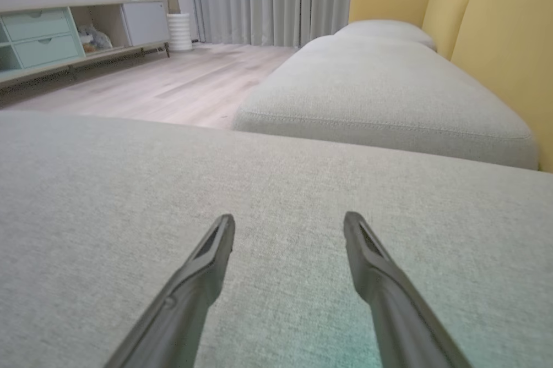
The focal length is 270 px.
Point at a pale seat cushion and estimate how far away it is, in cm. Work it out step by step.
Position in the image: (357, 92)
Edges: (266, 78), (513, 111)
Apparent span = √((513 - 266)² + (111 - 78)²) = 249 px
True span ≈ 49.3 cm
Depth = focal length × true span / apparent span = 270 × 49.3 / 249 = 53.5 cm
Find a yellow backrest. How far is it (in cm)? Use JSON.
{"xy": [546, 47], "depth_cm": 51.2}
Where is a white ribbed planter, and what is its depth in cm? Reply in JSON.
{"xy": [178, 19], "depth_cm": 280.0}
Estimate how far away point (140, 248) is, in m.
0.156
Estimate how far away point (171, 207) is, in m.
0.186
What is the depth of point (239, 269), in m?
0.145
